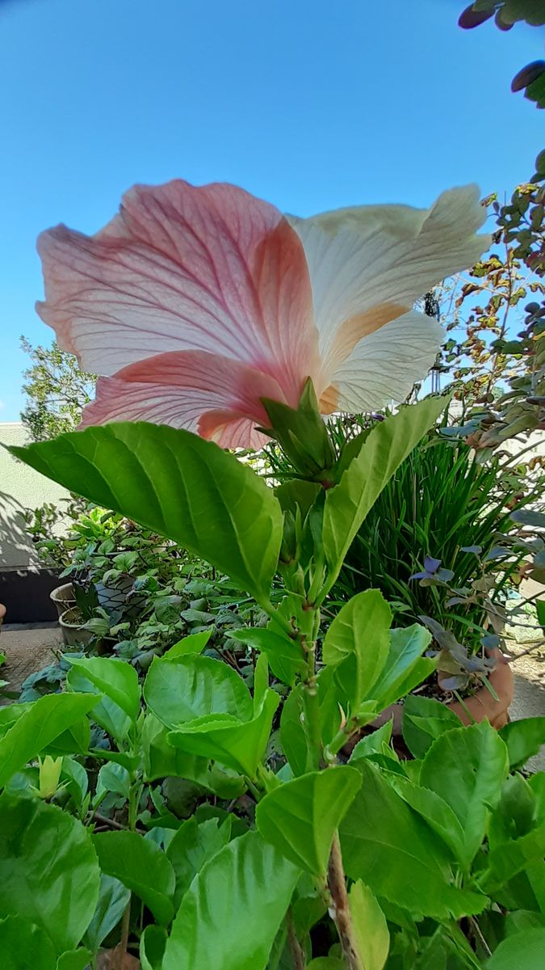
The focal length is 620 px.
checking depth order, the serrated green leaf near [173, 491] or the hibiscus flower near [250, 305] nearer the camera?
That's the serrated green leaf.
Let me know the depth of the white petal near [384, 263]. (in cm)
Estimated at 19.3 cm.
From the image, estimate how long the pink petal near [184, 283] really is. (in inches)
Around 3.3 in long.
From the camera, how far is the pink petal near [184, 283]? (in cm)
Maybe 19.7 cm.
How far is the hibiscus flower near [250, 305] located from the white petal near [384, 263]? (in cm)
About 4.4 cm, straight-line.
